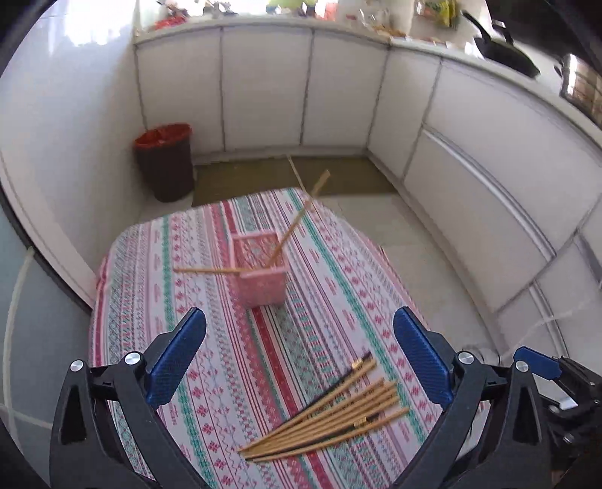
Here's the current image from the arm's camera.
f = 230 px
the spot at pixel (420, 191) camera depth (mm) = 910
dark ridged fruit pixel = not in the image
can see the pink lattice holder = yes
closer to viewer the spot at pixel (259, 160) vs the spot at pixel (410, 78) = spot at pixel (410, 78)
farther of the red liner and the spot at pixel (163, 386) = red liner
